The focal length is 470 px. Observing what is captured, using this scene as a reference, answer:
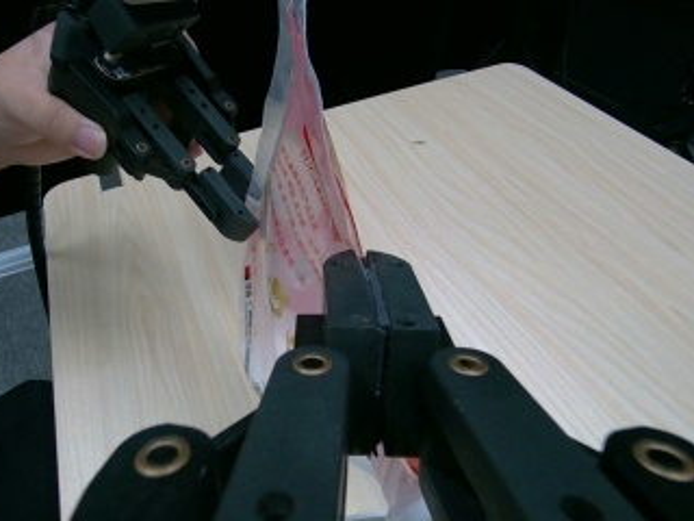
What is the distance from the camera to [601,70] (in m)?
1.40

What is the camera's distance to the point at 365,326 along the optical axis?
0.273ft

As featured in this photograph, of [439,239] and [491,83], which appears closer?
[439,239]

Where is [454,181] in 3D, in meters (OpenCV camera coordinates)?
(0.103, -0.077, 0.461)

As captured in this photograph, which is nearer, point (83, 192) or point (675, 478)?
point (675, 478)

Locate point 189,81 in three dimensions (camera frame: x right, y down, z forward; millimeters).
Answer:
(-87, -99, 254)

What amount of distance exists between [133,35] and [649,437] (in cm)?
24.4

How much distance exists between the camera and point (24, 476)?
33.5 cm

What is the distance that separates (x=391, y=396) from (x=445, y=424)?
1.5 cm

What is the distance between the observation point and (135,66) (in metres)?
0.23

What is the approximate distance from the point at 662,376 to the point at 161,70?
36.2 centimetres

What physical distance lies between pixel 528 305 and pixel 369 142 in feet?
0.81

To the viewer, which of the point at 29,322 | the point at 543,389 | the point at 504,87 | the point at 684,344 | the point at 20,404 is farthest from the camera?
the point at 29,322

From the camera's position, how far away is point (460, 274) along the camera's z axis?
0.38 m

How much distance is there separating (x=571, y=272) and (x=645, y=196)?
132mm

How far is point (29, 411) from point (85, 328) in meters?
0.10

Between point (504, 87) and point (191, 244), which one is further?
point (504, 87)

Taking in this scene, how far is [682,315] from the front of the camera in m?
0.35

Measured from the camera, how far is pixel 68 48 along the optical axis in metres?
0.21

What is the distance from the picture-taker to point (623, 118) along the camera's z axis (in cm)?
145.8

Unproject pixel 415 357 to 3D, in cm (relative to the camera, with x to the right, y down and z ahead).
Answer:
(1.2, 1.7, 8.3)

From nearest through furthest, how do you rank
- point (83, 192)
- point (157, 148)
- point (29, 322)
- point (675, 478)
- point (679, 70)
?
point (675, 478) < point (157, 148) < point (83, 192) < point (29, 322) < point (679, 70)

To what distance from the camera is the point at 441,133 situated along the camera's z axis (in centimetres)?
51.7
